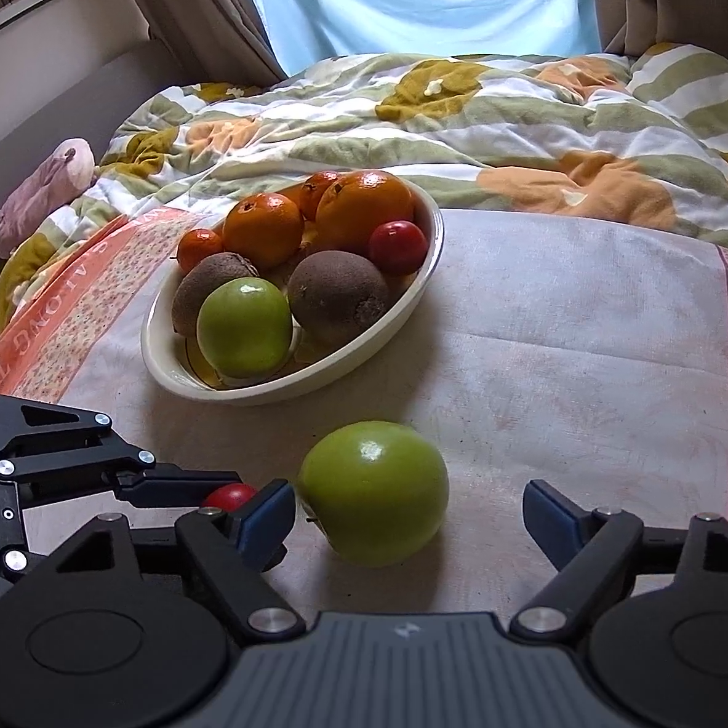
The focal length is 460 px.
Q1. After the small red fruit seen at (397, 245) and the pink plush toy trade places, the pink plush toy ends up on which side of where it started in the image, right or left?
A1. Right

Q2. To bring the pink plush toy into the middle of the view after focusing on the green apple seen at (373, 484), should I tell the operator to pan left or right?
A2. Left

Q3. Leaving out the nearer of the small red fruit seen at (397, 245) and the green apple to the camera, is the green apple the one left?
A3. No

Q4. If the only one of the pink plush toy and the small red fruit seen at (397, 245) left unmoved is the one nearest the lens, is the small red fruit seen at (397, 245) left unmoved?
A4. Yes

